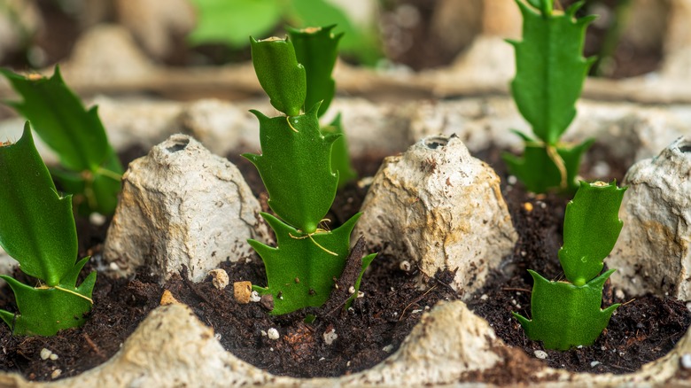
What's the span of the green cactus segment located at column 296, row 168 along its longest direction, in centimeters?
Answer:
2.4 centimeters
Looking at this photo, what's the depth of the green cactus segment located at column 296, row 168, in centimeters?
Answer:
23.5 centimeters
